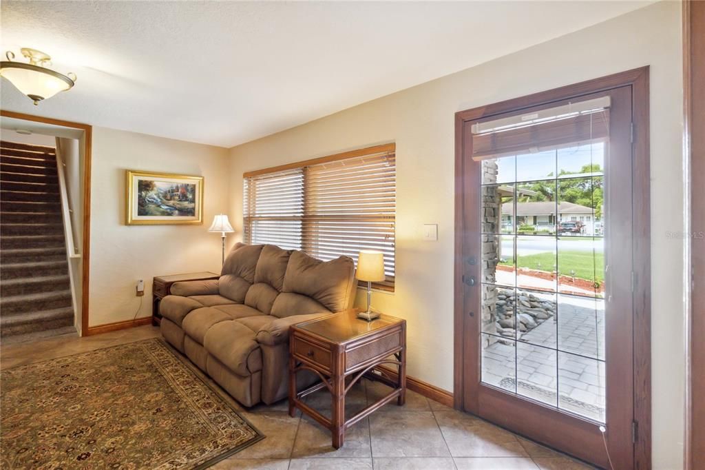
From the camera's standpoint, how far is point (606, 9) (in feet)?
5.51

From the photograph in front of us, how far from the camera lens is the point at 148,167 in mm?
4168

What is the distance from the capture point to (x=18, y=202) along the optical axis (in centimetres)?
520

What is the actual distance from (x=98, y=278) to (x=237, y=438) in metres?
3.06

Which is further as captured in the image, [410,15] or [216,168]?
[216,168]

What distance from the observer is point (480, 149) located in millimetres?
2213

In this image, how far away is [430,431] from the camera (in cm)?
210

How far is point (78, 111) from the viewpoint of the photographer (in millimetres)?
3266

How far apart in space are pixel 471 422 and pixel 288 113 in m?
3.13

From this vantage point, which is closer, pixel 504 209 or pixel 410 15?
pixel 410 15

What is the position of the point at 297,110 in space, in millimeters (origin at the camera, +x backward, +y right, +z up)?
(-3207, -554, 1243)

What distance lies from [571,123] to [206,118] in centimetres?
336

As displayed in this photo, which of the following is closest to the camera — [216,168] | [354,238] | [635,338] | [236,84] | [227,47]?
[635,338]

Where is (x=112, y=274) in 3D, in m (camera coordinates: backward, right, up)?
(-3.95, -2.96, -0.49)

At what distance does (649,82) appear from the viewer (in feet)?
5.37

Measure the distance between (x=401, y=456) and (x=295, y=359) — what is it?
885 millimetres

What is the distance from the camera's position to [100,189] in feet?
12.6

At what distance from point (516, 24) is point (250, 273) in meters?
3.22

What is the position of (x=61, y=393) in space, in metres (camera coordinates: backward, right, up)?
(-2.50, -2.27, -1.23)

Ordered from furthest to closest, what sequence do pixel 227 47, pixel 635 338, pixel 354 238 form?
pixel 354 238 > pixel 227 47 > pixel 635 338

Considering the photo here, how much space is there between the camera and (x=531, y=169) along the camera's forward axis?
2039 mm

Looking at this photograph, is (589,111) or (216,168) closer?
(589,111)

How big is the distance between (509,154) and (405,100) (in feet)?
3.28
